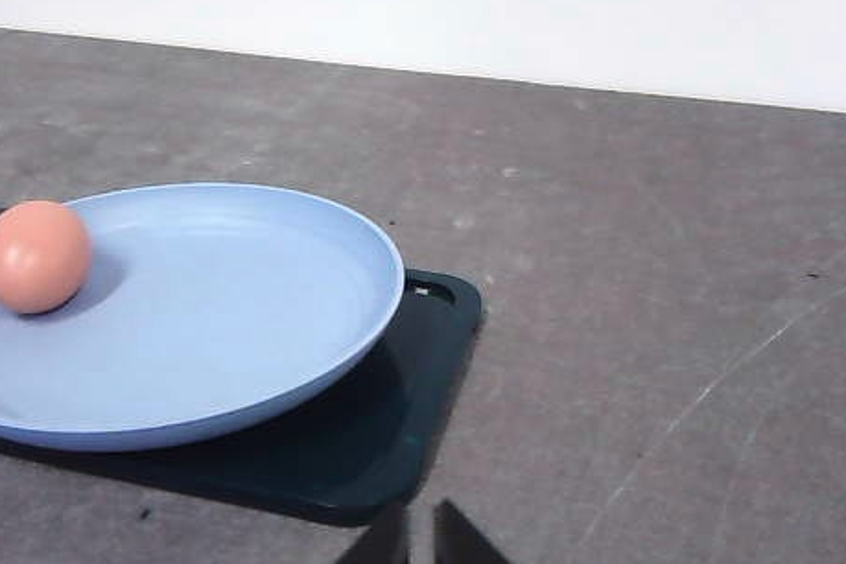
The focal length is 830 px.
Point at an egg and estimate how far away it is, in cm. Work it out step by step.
Location: (35, 249)
Edges: (35, 201), (35, 312)
Size in pixels = 312 - 201 = 111 px
Actual size ≈ 4.9 cm
Depth = focal length * actual size / size in pixels = 830 * 4.9 / 111 = 36.6 cm
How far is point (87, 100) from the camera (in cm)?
61.2
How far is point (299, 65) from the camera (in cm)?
70.8
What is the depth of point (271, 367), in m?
0.333
